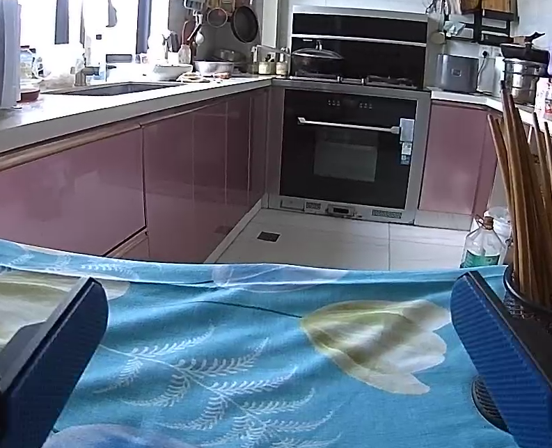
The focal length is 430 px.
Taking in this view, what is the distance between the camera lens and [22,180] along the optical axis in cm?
69.5

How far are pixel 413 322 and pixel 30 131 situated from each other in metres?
0.72

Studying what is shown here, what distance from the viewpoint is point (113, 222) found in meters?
1.04

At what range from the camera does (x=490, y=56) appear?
2412 millimetres

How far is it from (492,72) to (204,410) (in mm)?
2635

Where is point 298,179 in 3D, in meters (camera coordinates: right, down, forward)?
(0.135, -0.264, 2.519)

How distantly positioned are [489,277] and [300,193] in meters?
2.16

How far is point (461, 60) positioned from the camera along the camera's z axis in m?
2.13

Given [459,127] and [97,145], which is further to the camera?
[459,127]

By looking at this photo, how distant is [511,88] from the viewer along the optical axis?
1.83 meters

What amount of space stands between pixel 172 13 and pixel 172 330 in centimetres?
227.3

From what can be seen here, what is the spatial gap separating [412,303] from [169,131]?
1.07 m

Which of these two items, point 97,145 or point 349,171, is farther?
point 349,171

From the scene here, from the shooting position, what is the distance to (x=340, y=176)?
2.46 metres

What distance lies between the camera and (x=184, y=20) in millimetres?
2243

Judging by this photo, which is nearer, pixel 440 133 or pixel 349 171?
pixel 440 133

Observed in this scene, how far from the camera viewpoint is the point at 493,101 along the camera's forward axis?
1933 mm

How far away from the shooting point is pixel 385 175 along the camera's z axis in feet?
7.83

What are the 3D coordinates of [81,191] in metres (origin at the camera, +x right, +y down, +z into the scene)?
(-0.433, -0.061, 0.887)

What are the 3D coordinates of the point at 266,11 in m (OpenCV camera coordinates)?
(-0.068, -1.434, 2.657)

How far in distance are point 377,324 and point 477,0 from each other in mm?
2747

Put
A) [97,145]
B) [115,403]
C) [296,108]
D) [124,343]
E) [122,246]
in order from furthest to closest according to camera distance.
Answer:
[296,108] > [122,246] > [97,145] > [124,343] > [115,403]

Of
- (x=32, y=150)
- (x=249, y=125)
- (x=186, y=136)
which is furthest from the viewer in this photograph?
(x=249, y=125)
